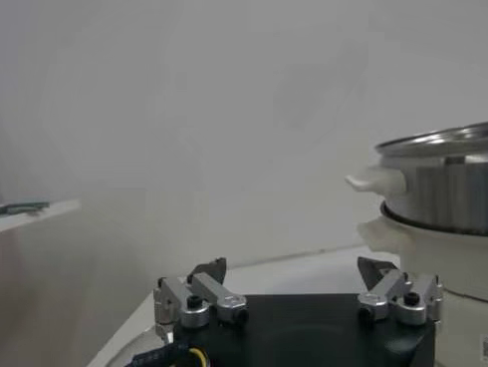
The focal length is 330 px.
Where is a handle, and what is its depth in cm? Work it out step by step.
Position in the image: (379, 180)
Edges: (351, 175), (406, 185)
Apparent size = √((406 − 351)² + (185 − 175)²) = 56 px
Physical size ≈ 5.7 cm
Distance from the camera = focal length × physical size ÷ apparent size = 330 × 5.7 ÷ 56 = 33.6 cm
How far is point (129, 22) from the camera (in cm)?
63.7
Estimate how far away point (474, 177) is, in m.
0.240
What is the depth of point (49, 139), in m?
0.673
